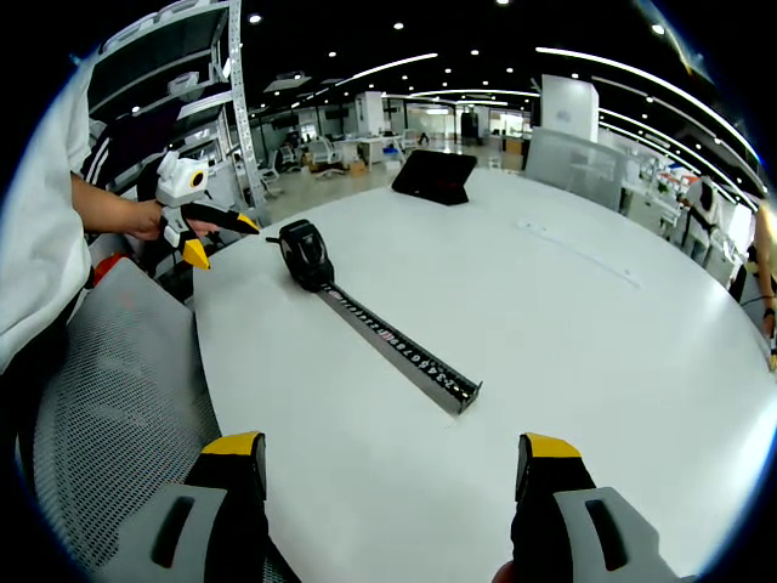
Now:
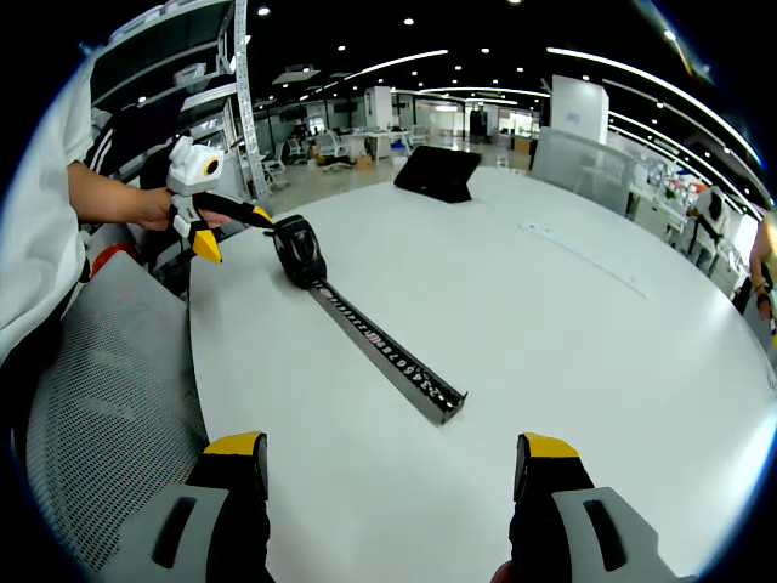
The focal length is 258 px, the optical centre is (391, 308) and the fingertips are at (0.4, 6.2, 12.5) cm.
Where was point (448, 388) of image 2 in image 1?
[463, 379]
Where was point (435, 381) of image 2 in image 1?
[449, 374]
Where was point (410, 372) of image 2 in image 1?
[425, 366]
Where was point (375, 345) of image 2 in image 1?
[389, 342]
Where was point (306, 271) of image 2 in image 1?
[314, 274]
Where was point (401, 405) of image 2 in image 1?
[414, 398]
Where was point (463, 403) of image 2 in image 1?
[477, 393]
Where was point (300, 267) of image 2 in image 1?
[308, 270]
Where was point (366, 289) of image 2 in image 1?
[374, 290]
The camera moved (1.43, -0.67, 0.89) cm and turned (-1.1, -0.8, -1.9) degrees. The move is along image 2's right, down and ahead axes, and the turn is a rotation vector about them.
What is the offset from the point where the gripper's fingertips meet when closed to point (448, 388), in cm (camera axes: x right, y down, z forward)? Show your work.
Match in image 1: (463, 379)
Lens distortion: small
Without the rotation = (463, 379) rotated by (1.1, 0.8, 1.9) degrees = (464, 376)
Disparity in x = 464 - 448 = 16 px
Pixels from centre = 464 - 391 = 73 px
Depth = (focal length × move right - pixels from centre × move ahead) / disparity = (258 × 1.43 - 73 × 0.89) / 16 = (368.94 - 64.97) / 16 = 303.97 / 16 = 19.0 cm
Right of the camera ≈ 4.4 cm
Down from the camera ≈ 6.2 cm
Offset = (right, down, depth) - fingertips = (4.4, 6.2, 19.0) - (0.4, 6.2, 12.5) = (4.0, 0.0, 6.5) cm
Would closing now pinch that exact spot? no
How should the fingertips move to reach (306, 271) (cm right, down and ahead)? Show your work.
Match in image 1: (314, 274)
Lens distortion: too large to triangulate
Depth by eye ≈ 30.8 cm
Right of the camera ≈ -10.7 cm
Down from the camera ≈ -4.6 cm
Offset = (right, down, depth) - fingertips = (-10.7, -4.6, 30.8) - (0.4, 6.2, 12.5) = (-11.1, -10.8, 18.3) cm
Would closing now pinch that exact spot? no
